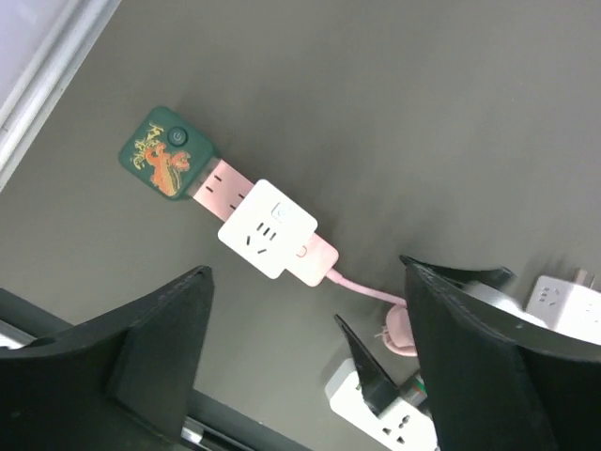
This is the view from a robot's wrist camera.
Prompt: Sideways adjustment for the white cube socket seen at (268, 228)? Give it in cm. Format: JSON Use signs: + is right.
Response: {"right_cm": -3.1}

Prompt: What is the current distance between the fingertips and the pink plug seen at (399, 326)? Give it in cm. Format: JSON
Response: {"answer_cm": 23.4}

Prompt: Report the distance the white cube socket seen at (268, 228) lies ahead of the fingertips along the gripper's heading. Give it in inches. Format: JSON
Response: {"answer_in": 4.1}

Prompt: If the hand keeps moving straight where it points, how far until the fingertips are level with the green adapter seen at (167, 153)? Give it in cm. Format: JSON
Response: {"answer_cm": 13.8}

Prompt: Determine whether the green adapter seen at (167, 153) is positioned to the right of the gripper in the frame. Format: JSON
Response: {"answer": false}

